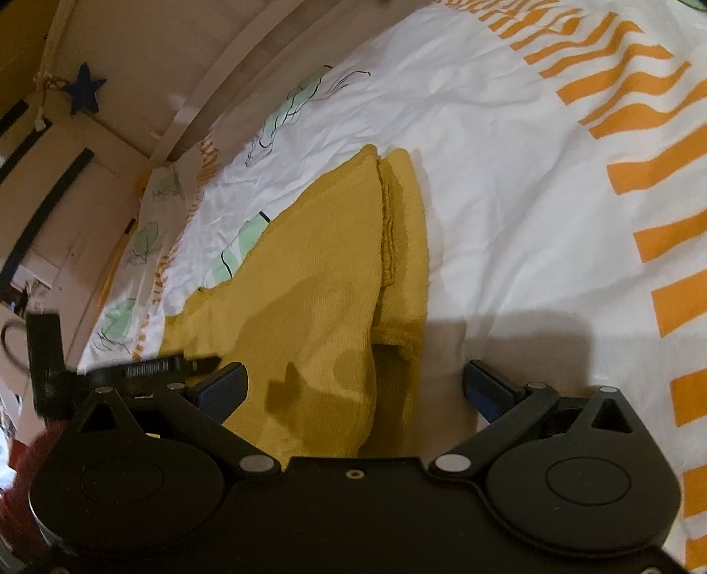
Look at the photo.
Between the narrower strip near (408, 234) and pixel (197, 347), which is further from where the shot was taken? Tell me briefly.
The more distant is pixel (197, 347).
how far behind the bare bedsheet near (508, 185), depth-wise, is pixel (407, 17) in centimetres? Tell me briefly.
Close to 25.7 centimeters.
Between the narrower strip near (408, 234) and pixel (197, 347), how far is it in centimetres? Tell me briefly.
Approximately 25.4 centimeters.
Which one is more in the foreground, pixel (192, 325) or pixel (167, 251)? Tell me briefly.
pixel (192, 325)
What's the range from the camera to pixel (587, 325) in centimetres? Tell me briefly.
Maybe 8.8 centimeters.
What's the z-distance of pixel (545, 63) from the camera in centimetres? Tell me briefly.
Close to 14.9 centimeters.
